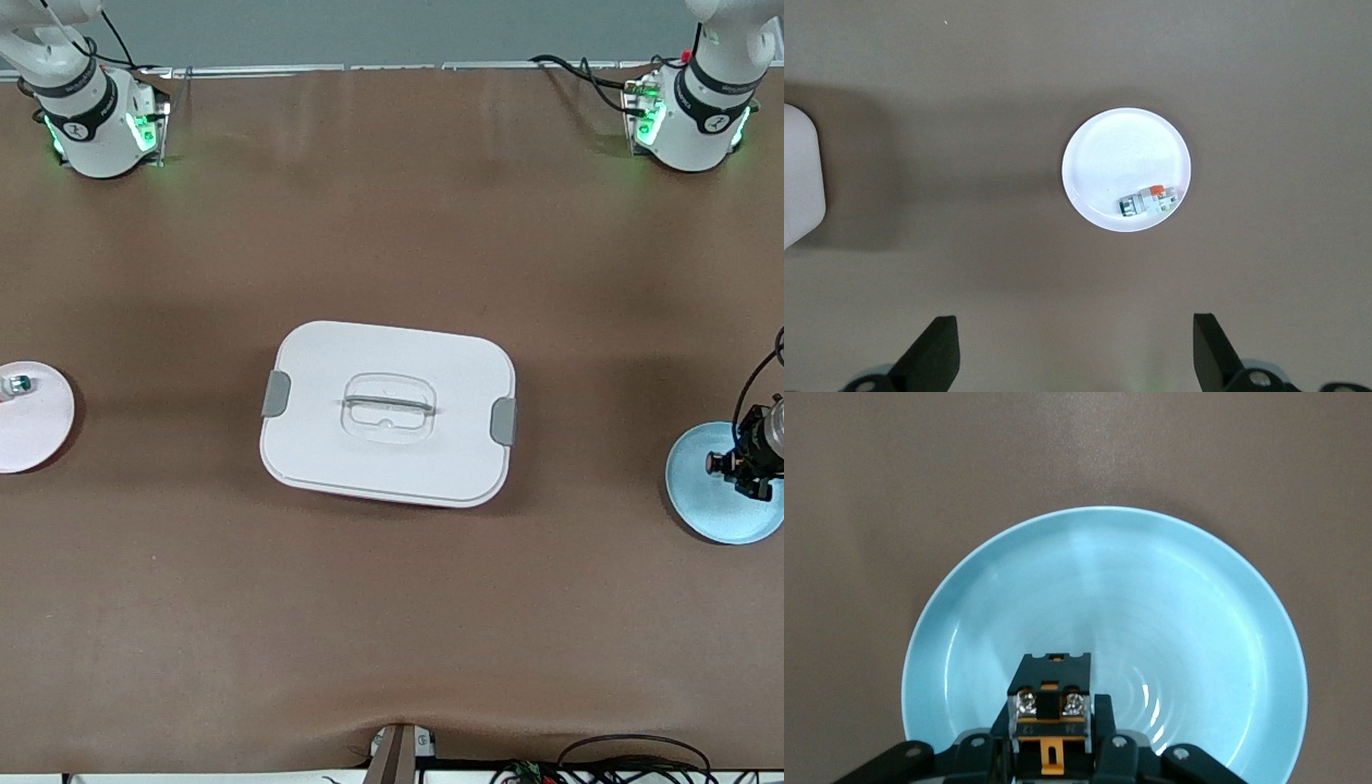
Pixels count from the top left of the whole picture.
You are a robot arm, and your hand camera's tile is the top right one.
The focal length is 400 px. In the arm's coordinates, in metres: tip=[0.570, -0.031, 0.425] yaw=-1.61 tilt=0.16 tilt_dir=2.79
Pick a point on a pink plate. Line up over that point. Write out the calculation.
Pink plate: pixel (1110, 156)
Spot straight below the gripper: (1105, 139)
Gap right in the image: about 0.007 m
Gap up in the image: about -0.026 m
Image right, in the arm's axes = (cos(yaw), sin(yaw)) = (cos(-1.61), sin(-1.61)) = (-0.039, -0.999)
Image up, in the arm's axes = (-sin(yaw), cos(yaw)) = (0.999, -0.039)
Move = gap right * image right + gap up * image up = 0.007 * (-0.039, -0.999) + (-0.026) * (0.999, -0.039) = (-0.026, -0.006) m
New position = tip + move = (0.570, -0.031) + (-0.026, -0.006) = (0.544, -0.037) m
Distance to move = sqrt((-0.026)^2 + (-0.006)^2) = 0.027 m
Already lined up (within 0.02 m)? 0.027 >= 0.02, so no
